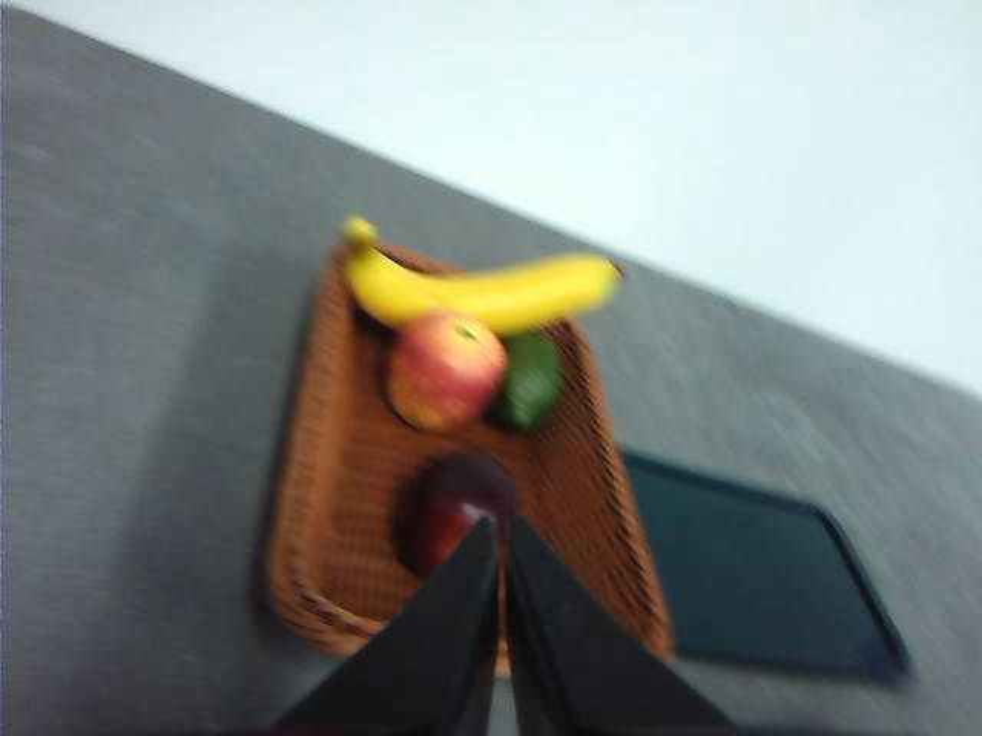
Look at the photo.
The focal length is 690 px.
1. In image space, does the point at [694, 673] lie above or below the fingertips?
In the picture, the point at [694, 673] is below the fingertips.
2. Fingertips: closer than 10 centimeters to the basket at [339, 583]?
No
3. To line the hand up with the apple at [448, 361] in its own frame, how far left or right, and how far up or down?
The gripper should go 3.2 centimeters to the left and 6.5 centimeters down.
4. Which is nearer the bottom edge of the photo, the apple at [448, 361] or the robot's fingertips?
The robot's fingertips are closer to the bottom edge than the apple at [448, 361].
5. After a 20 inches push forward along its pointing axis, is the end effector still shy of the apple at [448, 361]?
No
